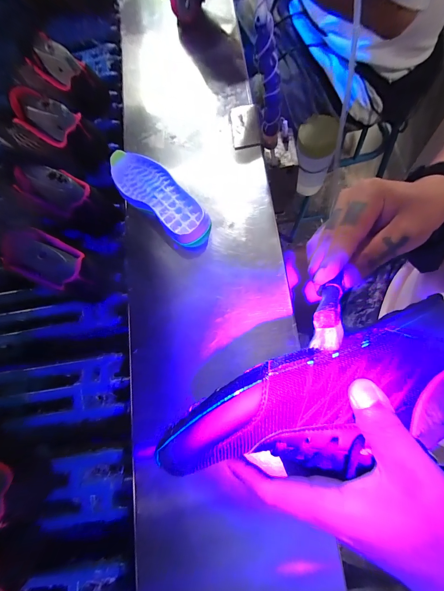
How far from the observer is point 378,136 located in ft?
2.589

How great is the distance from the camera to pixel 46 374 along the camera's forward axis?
433 mm

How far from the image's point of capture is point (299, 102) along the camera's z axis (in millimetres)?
615

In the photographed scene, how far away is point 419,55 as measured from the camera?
1.855 ft

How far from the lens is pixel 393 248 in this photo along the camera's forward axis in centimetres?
20.4

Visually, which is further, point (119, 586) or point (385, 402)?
point (119, 586)

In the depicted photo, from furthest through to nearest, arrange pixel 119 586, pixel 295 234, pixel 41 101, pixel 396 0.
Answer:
pixel 295 234 → pixel 41 101 → pixel 396 0 → pixel 119 586

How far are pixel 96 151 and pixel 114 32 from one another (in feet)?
1.233

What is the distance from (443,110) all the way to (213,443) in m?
1.115

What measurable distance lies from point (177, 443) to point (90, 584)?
1.196 feet

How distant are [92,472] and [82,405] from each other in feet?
0.316

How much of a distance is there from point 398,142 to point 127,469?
114.5 cm

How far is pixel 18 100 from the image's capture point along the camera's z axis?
0.487 meters

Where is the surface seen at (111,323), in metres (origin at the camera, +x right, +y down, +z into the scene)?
(-0.177, 0.055, 0.440)

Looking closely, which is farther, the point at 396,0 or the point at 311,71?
the point at 311,71

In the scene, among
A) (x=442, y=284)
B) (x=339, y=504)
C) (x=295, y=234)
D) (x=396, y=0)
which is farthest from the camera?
(x=295, y=234)

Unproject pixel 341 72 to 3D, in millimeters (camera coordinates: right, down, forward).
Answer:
(259, -457, 576)

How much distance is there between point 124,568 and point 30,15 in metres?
1.183

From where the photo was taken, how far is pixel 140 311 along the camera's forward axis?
389mm

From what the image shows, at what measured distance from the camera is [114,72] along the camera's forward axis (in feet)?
2.144

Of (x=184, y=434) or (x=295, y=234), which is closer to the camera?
(x=184, y=434)

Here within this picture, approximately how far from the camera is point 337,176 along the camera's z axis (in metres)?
1.223

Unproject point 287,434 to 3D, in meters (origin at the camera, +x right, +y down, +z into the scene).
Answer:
(0.044, 0.092, 0.153)
